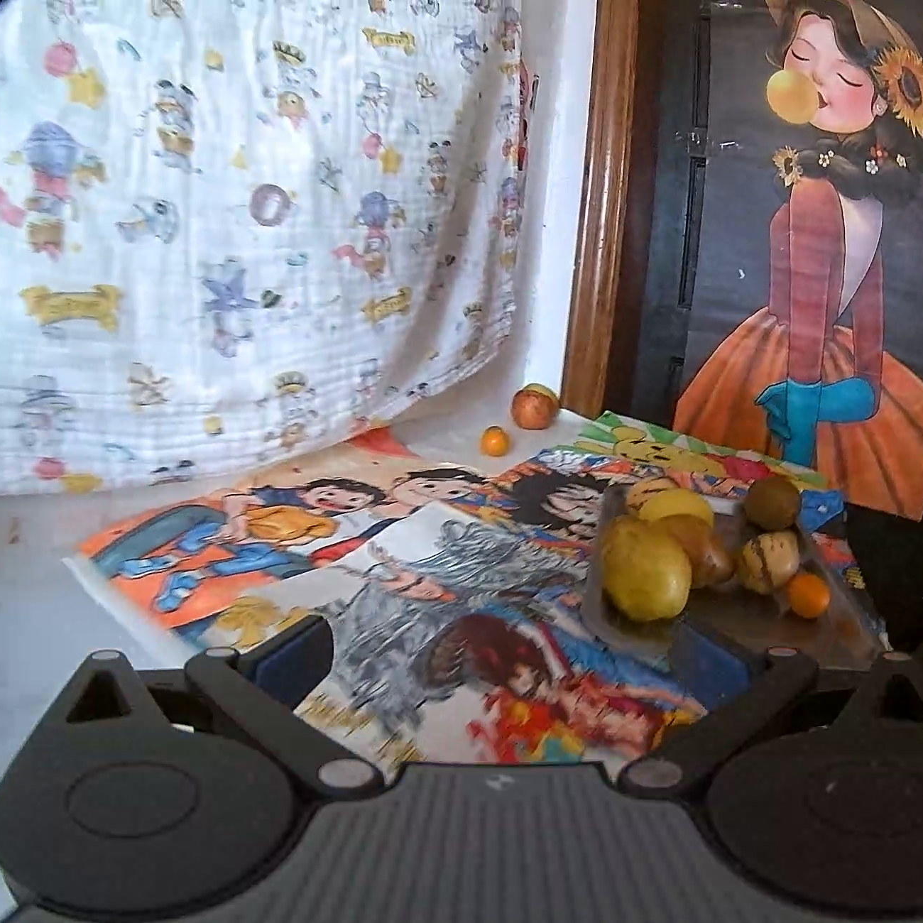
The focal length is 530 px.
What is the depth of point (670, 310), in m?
0.978
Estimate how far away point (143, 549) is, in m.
0.292
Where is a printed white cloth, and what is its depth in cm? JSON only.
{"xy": [218, 235], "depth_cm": 30.0}
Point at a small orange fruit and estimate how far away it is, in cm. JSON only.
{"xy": [809, 597], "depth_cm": 31.2}
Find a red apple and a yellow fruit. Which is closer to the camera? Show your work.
Red apple: at (533, 405), depth ≈ 77.0 cm
Yellow fruit: at (647, 575), depth ≈ 29.8 cm
Comparison: 29.8 < 77.0
Answer: yellow fruit
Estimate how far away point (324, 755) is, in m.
0.062
